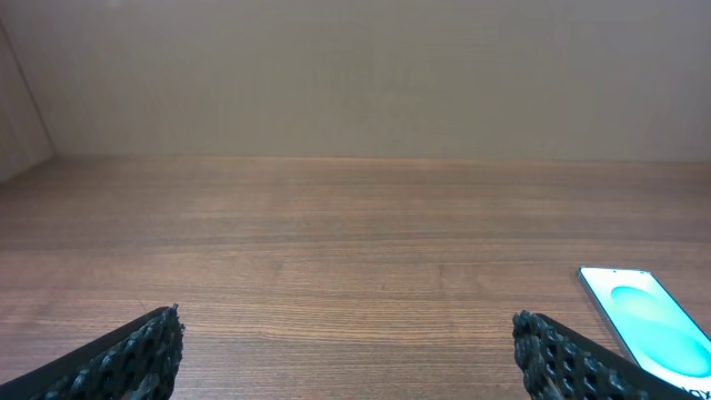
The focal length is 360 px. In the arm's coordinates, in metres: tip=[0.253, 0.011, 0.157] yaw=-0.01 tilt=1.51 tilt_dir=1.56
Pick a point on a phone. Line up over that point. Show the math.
Phone: pixel (662, 339)
Where the gripper would land: below the image
Offset right in the image ≈ 0.256 m
Offset up in the image ≈ 0.134 m
Image right, in the arm's axes = (cos(yaw), sin(yaw)) = (cos(-0.01), sin(-0.01)) = (1.000, -0.010)
Image up, in the arm's axes = (-sin(yaw), cos(yaw)) = (0.010, 1.000)
Move = offset right · image right + offset up · image up = 0.256 · (1.000, -0.010) + 0.134 · (0.010, 1.000) = (0.257, 0.131) m
Target = tip + move = (0.253, 0.011) + (0.257, 0.131) = (0.510, 0.142) m
Length of the move = √(0.257² + 0.131²) = 0.288 m
Lined up before moving (within 0.02 m)? 0.288 ≥ 0.02, so no
